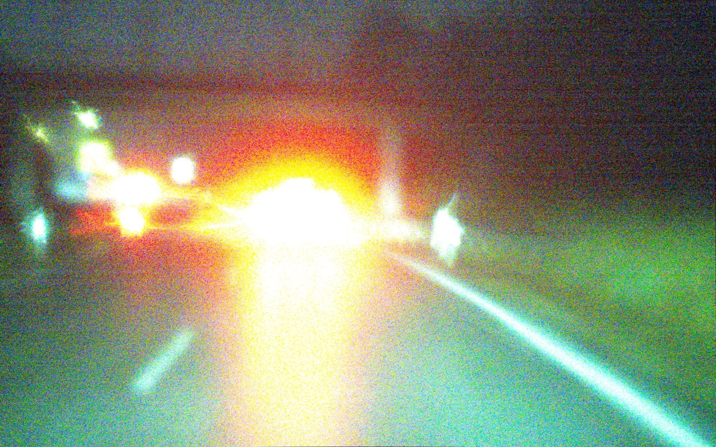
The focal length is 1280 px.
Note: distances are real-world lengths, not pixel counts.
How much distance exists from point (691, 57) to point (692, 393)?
19803 mm

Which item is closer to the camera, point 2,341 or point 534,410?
point 534,410

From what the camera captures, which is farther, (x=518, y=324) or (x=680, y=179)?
(x=680, y=179)

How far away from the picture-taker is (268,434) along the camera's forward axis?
8.33 metres

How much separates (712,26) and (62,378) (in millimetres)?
20804

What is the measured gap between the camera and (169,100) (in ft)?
163

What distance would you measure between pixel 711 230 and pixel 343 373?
12.8m

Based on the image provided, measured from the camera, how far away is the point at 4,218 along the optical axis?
5045cm

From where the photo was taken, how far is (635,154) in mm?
32046

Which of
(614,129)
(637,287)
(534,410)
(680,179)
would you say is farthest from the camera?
(614,129)

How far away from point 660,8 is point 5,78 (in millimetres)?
23402

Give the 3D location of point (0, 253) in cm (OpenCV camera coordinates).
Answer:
(-860, 83, 3098)

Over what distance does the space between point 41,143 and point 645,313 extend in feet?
112

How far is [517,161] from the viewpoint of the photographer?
4721cm

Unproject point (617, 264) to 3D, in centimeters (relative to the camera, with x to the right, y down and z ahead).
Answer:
(490, 84, 2390)

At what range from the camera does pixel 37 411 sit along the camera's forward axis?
9.21m

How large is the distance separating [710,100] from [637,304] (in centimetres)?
910

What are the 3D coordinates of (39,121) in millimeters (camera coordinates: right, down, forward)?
(-11939, -3657, 48224)

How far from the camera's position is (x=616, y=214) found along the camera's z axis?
32.5 metres

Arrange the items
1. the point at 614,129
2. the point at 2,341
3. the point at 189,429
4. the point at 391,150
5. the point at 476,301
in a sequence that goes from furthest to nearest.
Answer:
the point at 391,150 → the point at 614,129 → the point at 476,301 → the point at 2,341 → the point at 189,429

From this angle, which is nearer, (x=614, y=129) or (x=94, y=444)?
(x=94, y=444)

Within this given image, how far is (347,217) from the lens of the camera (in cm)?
2984

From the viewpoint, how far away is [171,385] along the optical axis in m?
10.5
